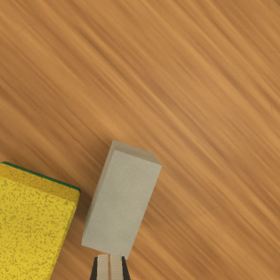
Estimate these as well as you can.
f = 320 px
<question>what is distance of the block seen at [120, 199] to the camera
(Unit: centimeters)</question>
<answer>approximately 20 cm</answer>
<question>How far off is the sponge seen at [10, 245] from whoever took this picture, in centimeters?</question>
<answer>approximately 20 cm</answer>
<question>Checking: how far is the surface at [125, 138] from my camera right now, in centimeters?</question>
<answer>approximately 24 cm</answer>
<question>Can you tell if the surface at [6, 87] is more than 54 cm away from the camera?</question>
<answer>no</answer>
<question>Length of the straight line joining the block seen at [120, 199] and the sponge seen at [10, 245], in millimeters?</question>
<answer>approximately 79 mm</answer>
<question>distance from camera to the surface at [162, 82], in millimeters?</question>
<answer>approximately 233 mm</answer>
